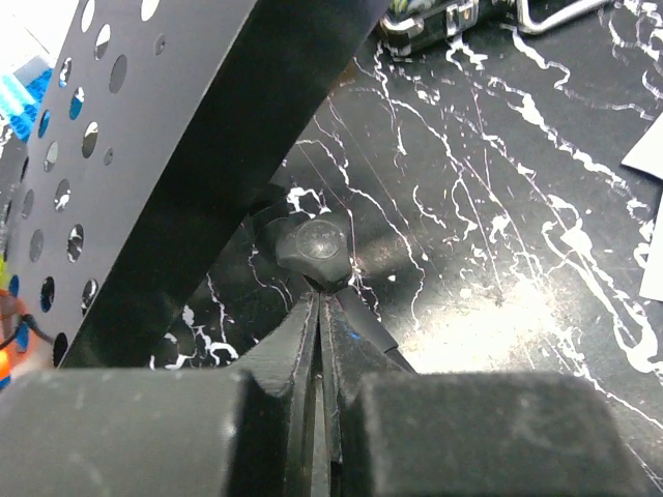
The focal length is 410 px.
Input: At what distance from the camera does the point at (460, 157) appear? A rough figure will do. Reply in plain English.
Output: 30 centimetres, roughly.
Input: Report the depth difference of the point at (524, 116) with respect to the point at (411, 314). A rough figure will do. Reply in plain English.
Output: The gap is 4 centimetres.
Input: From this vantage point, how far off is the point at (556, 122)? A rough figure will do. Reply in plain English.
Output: Approximately 30 centimetres.
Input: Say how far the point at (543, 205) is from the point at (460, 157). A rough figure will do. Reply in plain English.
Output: Just about 7 centimetres.
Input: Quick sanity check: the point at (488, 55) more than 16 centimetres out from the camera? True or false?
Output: true
